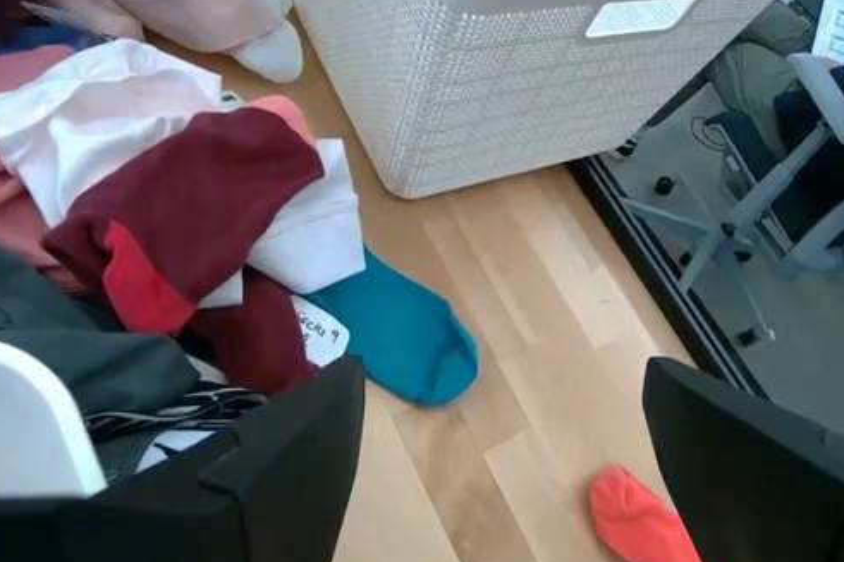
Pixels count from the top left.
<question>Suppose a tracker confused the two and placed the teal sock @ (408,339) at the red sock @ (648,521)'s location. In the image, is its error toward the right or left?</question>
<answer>right</answer>
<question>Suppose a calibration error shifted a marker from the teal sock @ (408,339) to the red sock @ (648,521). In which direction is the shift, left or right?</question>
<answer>right</answer>
